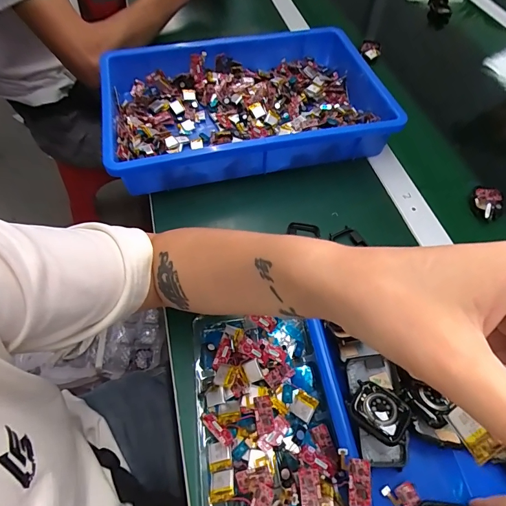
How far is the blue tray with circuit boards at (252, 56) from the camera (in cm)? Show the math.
Edges: (102, 150), (404, 111)
Real size ≈ 42.8 cm
Apparent size = √((404 - 102)² + (150 - 111)²) = 305 px
Focal length ≈ 360 px
Distance from the camera = focal length · real size / apparent size = 360 · 42.8 / 305 = 50.5 cm
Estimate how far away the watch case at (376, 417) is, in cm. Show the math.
Edges: (351, 399), (408, 429)
Real size ≈ 4.9 cm
Apparent size = √((408 - 351)² + (429 - 399)²) = 64 px
Distance from the camera = focal length · real size / apparent size = 360 · 4.9 / 64 = 27.6 cm
